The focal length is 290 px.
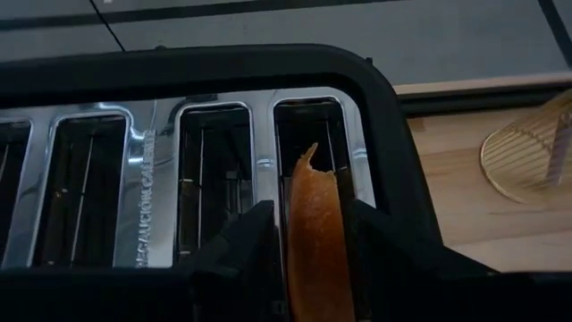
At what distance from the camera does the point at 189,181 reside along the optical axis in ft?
0.449

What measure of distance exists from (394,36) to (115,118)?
4.927 ft

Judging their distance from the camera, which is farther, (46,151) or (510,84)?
(510,84)

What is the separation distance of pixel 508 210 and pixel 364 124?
0.242m

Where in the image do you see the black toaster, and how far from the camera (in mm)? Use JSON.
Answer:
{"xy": [214, 80], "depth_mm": 134}

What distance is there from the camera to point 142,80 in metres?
0.133

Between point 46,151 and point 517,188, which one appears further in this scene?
point 517,188

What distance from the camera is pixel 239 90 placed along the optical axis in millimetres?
138

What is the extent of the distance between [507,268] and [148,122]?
316mm

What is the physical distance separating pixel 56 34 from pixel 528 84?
5.806ft

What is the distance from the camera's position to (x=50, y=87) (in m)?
0.132

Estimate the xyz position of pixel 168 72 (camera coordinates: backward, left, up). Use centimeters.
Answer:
(-13.4, 5.5, 4.3)

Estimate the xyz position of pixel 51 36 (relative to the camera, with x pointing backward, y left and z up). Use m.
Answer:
(-1.336, 1.103, 0.594)

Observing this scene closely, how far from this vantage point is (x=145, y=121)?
0.135 meters

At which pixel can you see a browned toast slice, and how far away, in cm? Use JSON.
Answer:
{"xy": [315, 246], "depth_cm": 10.6}

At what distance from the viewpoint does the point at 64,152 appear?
0.138 metres

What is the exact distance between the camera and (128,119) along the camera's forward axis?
13.4 centimetres

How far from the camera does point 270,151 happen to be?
12.7 centimetres

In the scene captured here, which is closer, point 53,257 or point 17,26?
point 53,257
